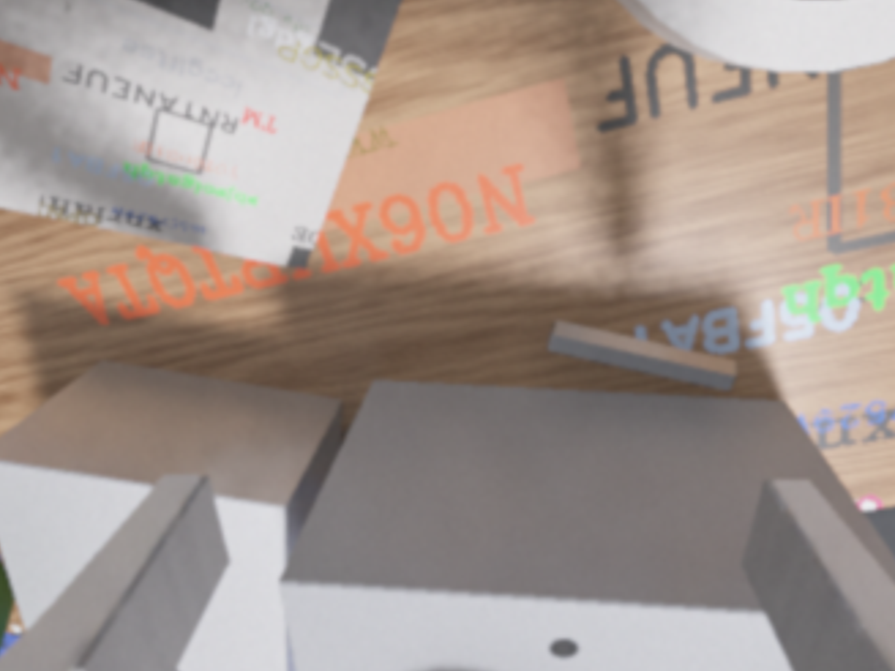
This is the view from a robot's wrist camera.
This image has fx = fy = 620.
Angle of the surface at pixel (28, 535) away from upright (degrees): 90
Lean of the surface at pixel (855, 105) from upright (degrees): 90
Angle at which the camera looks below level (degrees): 64
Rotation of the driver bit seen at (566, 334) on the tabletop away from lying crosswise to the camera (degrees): 10
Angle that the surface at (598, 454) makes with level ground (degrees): 90
